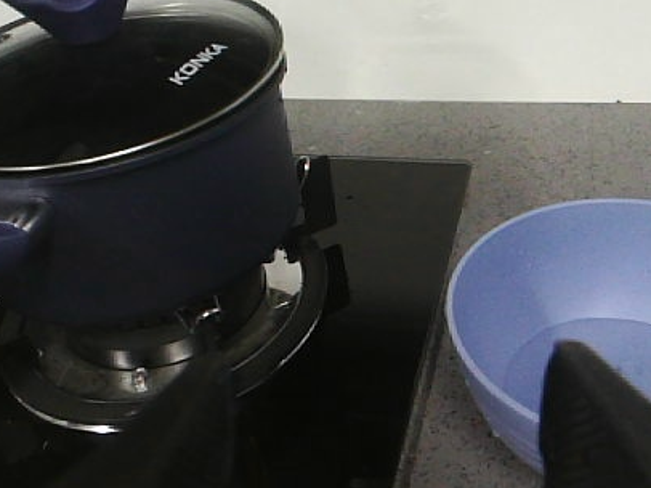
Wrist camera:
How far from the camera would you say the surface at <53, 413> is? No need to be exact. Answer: I'd estimate 0.40 meters.
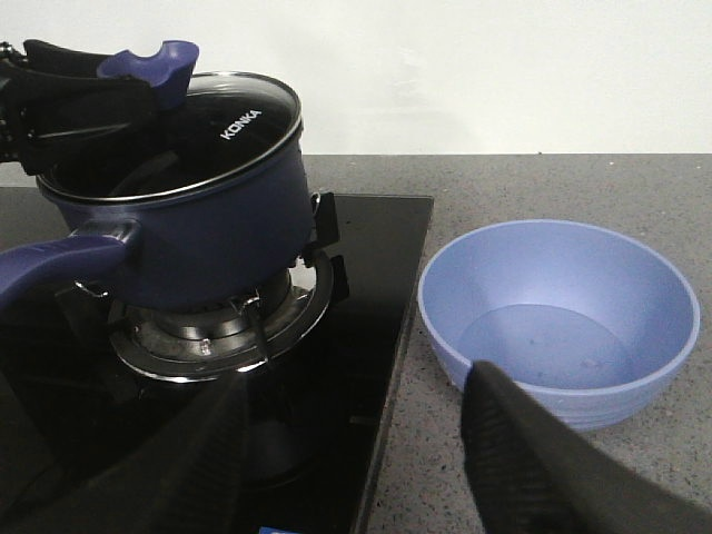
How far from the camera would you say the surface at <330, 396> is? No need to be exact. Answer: I'd estimate 0.36 meters.
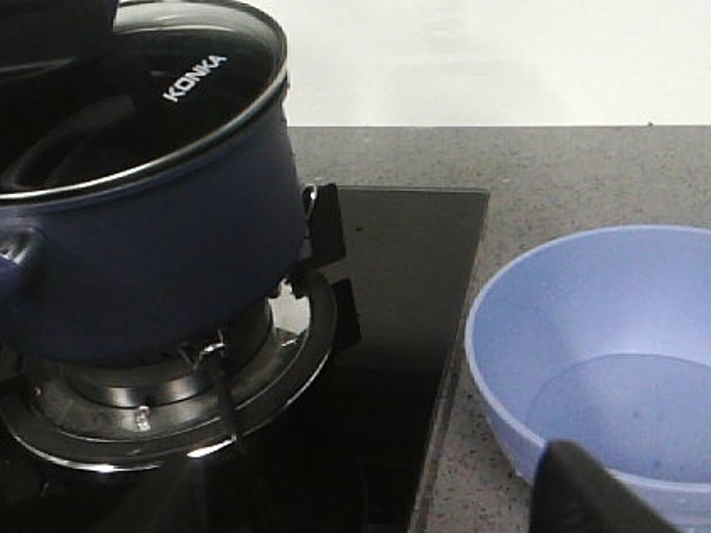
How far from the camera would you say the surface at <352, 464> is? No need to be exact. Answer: I'd estimate 0.37 meters.
